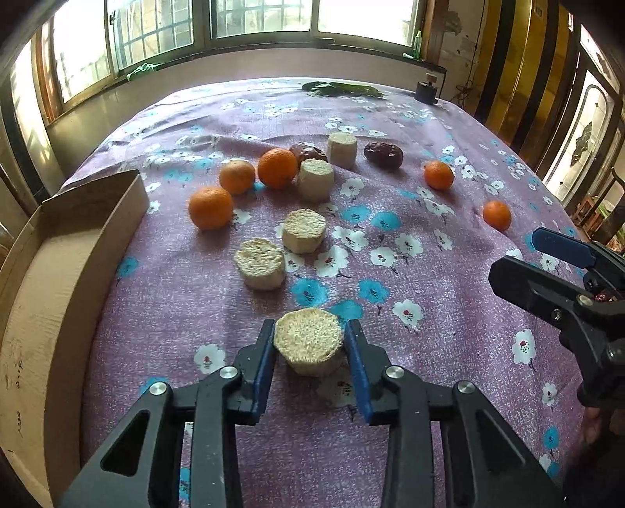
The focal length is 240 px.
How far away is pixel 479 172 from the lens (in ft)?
0.891

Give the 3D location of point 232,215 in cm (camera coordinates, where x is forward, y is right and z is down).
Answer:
(17.7, -6.2, -3.8)

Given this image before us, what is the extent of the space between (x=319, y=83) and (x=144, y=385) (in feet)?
1.975

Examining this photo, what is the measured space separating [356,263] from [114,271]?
0.613 ft

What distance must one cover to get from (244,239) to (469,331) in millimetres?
173

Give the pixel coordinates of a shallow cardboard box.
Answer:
[59, 250]

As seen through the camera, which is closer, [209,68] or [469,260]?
[469,260]

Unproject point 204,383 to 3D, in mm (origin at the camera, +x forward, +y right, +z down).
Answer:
(70, -37, 42)

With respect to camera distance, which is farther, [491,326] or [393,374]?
[491,326]

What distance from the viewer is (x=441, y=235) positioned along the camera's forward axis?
0.182 m

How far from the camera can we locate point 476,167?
27.9cm

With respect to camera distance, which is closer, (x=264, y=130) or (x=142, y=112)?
(x=264, y=130)

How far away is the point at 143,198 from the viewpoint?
18.0 cm

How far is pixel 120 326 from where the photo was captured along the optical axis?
0.394 feet

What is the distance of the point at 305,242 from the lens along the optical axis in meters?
0.158

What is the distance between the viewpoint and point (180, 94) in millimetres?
468

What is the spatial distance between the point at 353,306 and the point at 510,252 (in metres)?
0.155

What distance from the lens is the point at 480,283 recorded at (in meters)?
0.155
